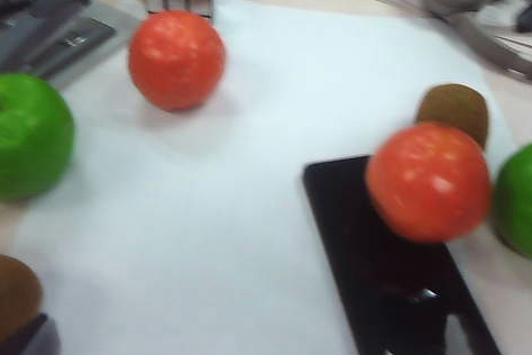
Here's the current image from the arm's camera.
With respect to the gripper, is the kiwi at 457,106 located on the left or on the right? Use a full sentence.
To reach the kiwi at 457,106, the hand has to go right.
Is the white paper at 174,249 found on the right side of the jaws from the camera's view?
no
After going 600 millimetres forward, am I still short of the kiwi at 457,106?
no
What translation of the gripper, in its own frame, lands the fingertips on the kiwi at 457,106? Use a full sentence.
Measured from the fingertips in gripper coordinates, the kiwi at 457,106 lies 125 millimetres to the right, 96 millimetres down and 272 millimetres forward.
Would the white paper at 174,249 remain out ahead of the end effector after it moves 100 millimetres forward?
yes
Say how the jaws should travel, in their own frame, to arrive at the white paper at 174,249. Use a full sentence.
In the end effector's own frame, reaching the white paper at 174,249 takes a move of 72 millimetres to the left, 155 millimetres down and 183 millimetres forward.
